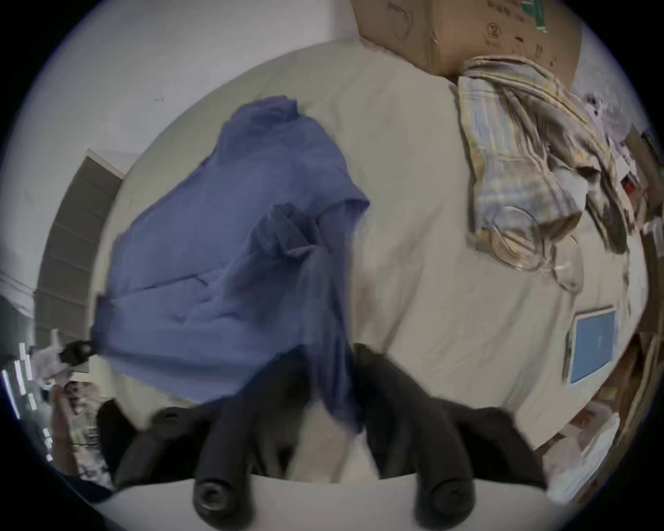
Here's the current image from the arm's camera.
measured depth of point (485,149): 6 inches.
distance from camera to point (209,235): 8 inches.
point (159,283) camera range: 7 inches.
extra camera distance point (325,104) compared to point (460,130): 3 inches.
